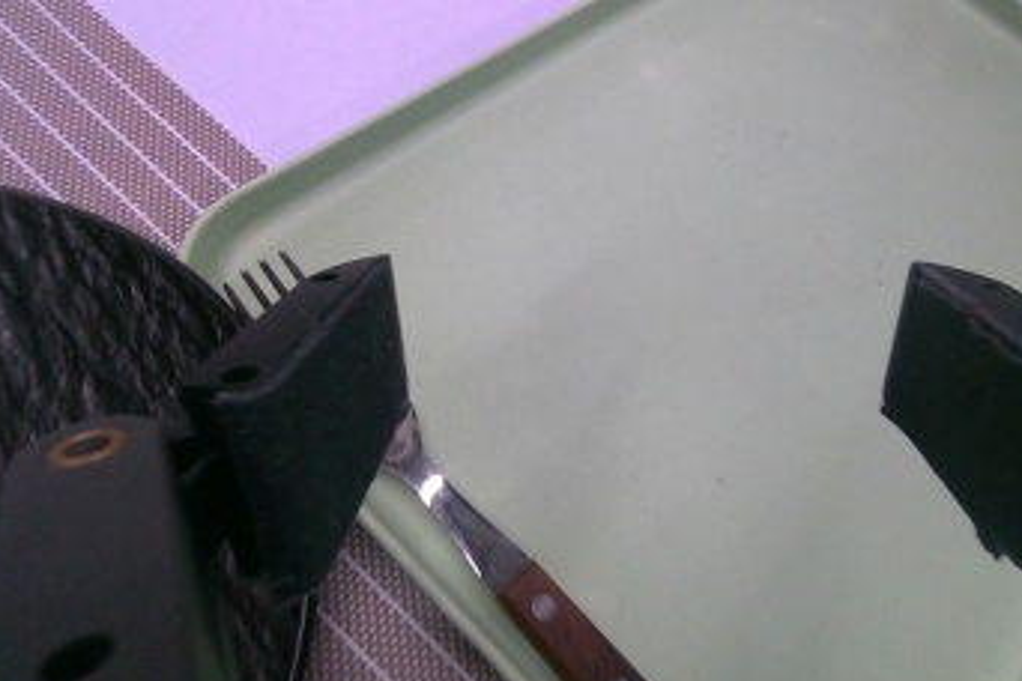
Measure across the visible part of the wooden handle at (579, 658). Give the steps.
Physical size ~ 1.3 cm
Opposite edges: (562, 675), (603, 636)
Apparent size = sqrt((603 - 562)**2 + (675 - 636)**2) = 57 px
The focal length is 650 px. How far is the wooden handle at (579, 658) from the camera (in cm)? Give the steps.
Distance from the camera = focal length * physical size / apparent size = 650 * 1.3 / 57 = 14.8 cm
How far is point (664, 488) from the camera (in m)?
0.184
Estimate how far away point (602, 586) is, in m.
0.169
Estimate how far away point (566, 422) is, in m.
0.187
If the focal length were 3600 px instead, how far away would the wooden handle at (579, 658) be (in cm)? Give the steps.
Distance from the camera = focal length * physical size / apparent size = 3600 * 1.3 / 57 = 82.1 cm
